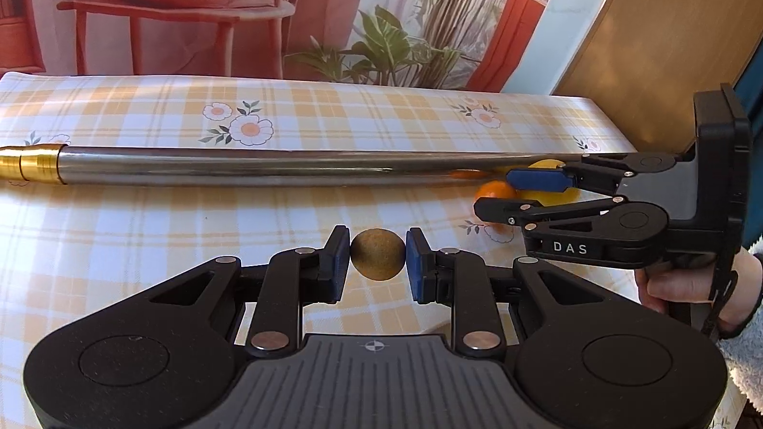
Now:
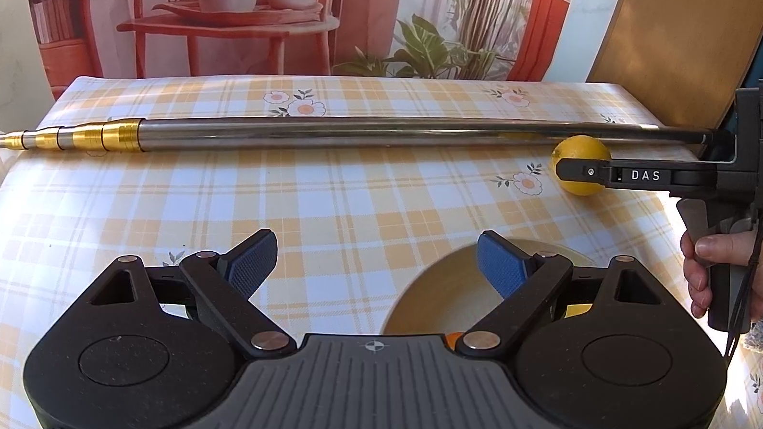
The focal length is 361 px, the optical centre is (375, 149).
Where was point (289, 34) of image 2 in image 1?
[239, 20]
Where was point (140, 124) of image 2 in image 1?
[60, 152]
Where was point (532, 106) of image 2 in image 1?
[503, 127]
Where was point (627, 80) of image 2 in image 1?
[598, 95]
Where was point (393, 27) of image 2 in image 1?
[354, 17]
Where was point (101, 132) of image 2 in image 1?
[19, 160]
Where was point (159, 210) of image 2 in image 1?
[86, 266]
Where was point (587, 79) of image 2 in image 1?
[556, 91]
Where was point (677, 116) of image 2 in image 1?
[645, 135]
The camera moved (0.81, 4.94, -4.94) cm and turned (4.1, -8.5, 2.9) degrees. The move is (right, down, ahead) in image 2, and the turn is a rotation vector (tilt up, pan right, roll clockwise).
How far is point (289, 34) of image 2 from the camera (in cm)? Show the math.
In image 1: (239, 20)
Lens distortion: too large to triangulate
Depth by eye ≈ 66.7 cm
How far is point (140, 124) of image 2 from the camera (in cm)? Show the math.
In image 1: (60, 152)
Lens distortion: too large to triangulate
Depth by eye ≈ 26.2 cm
